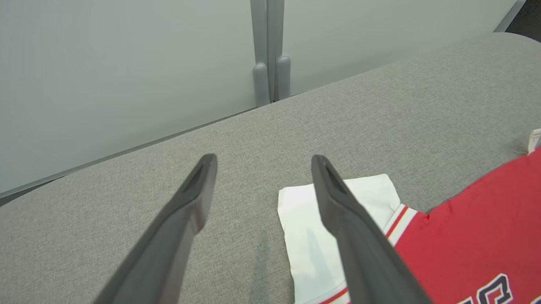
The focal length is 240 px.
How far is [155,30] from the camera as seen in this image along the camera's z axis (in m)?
0.436

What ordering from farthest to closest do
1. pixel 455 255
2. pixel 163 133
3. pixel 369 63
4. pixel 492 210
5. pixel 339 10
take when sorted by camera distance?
pixel 369 63 → pixel 163 133 → pixel 339 10 → pixel 492 210 → pixel 455 255

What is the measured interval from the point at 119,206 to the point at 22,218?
139 mm

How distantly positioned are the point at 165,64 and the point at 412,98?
480 millimetres

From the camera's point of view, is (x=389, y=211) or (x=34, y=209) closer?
(x=389, y=211)

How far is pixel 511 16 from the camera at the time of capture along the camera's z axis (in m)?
0.845

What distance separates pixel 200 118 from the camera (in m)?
0.676

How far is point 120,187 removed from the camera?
0.289m

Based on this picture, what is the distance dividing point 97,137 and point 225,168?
19.27 inches

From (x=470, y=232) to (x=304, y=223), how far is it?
173 mm

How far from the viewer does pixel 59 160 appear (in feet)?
1.928

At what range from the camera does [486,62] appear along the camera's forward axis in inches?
16.37

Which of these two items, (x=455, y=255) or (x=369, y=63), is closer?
(x=455, y=255)

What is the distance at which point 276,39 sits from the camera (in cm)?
56.8

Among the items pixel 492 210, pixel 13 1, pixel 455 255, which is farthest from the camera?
pixel 13 1

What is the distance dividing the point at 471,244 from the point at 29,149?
85.4 centimetres

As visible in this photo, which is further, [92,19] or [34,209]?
[92,19]

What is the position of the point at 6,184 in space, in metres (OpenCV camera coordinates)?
(-0.730, 0.091, 0.577)

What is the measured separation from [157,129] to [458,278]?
675 mm

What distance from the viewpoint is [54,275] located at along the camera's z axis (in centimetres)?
23.2

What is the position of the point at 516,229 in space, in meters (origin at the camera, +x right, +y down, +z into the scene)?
(0.263, 0.083, 0.253)

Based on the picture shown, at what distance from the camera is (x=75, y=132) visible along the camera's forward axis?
544 millimetres

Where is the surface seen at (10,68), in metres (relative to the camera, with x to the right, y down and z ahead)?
(-0.475, -0.153, 0.377)
